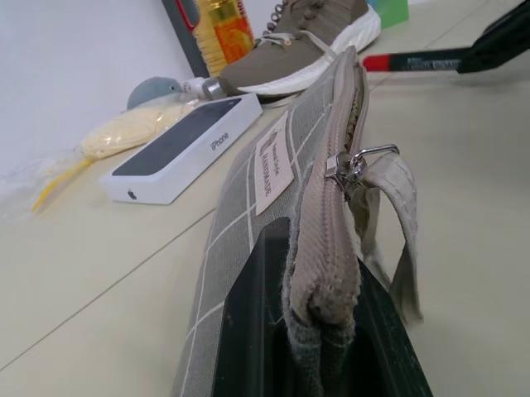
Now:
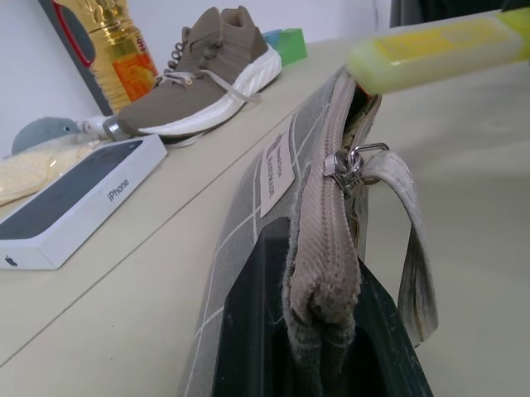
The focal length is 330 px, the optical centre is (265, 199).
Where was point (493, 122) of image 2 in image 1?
out of view
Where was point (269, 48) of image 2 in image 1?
[370, 9]
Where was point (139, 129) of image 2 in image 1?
[238, 88]
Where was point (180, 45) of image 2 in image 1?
[279, 6]
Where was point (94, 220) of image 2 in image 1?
[199, 166]
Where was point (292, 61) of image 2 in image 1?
[393, 24]
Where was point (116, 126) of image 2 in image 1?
[216, 85]
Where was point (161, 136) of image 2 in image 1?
[258, 95]
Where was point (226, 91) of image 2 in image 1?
[323, 52]
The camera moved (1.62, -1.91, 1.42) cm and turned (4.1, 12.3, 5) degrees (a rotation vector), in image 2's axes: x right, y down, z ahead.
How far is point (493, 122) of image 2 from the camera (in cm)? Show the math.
Same point in image 1: out of view, so can't triangulate
Estimated depth: about 23.5 cm
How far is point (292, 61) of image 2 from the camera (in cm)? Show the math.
Same point in image 1: (393, 24)
Lens distortion: small
Corrected for the turn = (393, 24) rotated by (-4.1, -12.3, -5) degrees = (301, 55)
Parallax in x = 301 - 292 = 9 px, too small to triangulate
Estimated depth: about 57.5 cm
